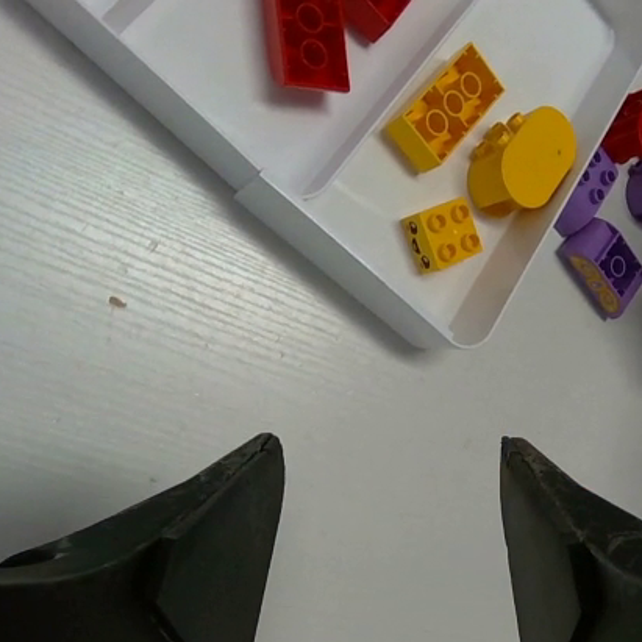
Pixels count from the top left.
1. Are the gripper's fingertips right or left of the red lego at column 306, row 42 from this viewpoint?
right
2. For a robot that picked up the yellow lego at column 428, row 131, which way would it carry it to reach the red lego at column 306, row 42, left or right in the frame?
left
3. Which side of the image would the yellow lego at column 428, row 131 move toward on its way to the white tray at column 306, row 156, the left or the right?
left
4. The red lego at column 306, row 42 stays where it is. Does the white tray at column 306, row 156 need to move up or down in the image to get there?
up
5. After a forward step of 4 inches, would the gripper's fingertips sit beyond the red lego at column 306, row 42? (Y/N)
N
